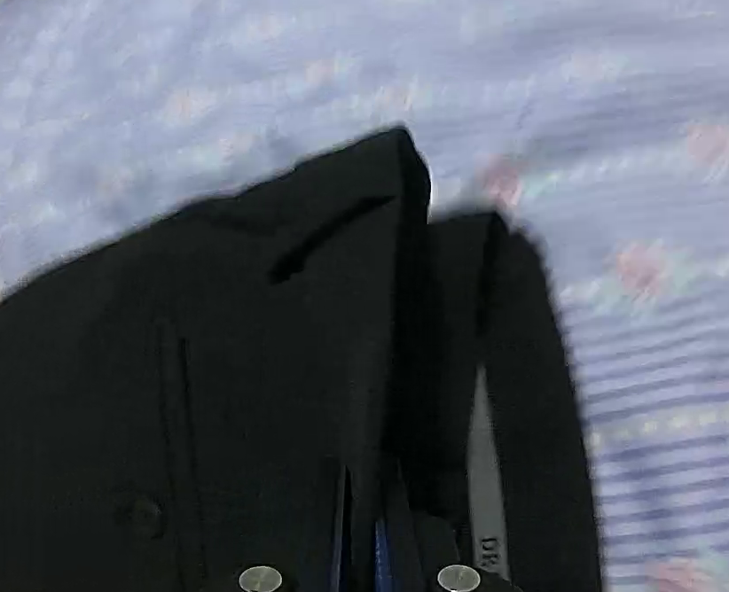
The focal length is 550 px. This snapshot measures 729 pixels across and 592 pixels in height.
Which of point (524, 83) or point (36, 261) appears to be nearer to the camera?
point (524, 83)

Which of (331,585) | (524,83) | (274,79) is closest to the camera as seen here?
(331,585)

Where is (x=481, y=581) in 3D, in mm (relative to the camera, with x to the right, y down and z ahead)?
(18, 44, 76)

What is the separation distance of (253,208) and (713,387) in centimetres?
17.7

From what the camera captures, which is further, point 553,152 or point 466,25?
point 466,25

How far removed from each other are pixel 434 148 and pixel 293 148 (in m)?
0.067

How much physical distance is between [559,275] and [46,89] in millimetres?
487

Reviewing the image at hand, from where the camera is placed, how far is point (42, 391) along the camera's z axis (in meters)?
0.228

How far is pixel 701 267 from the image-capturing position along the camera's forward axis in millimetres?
158

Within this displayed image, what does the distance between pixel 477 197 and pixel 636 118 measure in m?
0.074

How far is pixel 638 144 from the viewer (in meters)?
0.185

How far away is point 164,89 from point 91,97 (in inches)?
3.89

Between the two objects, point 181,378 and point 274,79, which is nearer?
point 181,378

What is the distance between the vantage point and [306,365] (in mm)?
171

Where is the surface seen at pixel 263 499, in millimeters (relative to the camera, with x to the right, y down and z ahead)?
(-31, 62, 157)

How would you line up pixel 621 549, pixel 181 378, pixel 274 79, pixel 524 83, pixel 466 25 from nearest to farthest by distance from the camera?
pixel 621 549, pixel 181 378, pixel 524 83, pixel 466 25, pixel 274 79

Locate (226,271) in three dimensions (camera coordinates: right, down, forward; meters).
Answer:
(-0.052, -0.009, 0.204)

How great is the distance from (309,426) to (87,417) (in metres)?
0.109

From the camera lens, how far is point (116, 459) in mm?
187

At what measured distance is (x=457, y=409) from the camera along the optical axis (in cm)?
15.7

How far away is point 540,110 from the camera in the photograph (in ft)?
0.684

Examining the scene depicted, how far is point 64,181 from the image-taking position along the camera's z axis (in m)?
0.332

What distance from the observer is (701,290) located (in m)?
0.154
